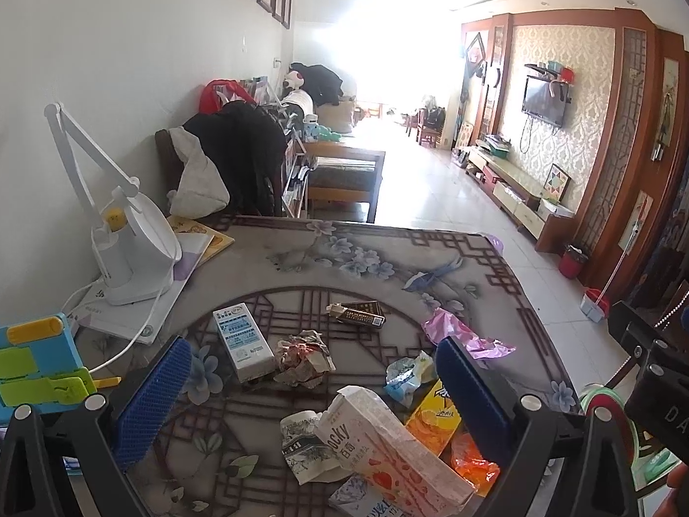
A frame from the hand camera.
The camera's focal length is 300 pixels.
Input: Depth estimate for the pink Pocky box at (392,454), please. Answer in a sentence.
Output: From the lens, the pink Pocky box at (392,454) is about 0.208 m away.
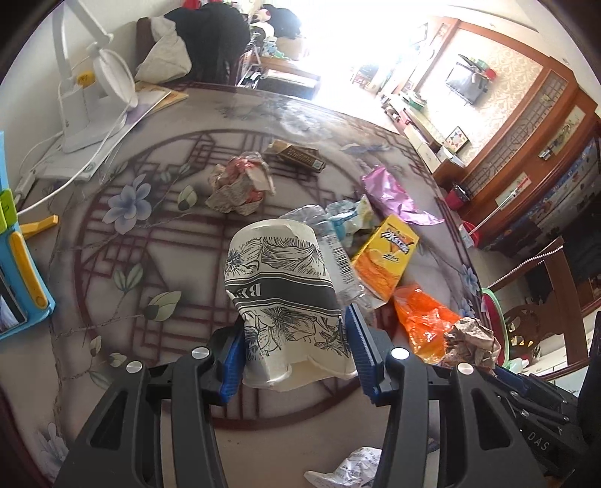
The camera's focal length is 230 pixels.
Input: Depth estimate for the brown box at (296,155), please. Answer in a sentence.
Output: From the lens, the brown box at (296,155) is about 0.321 m away.
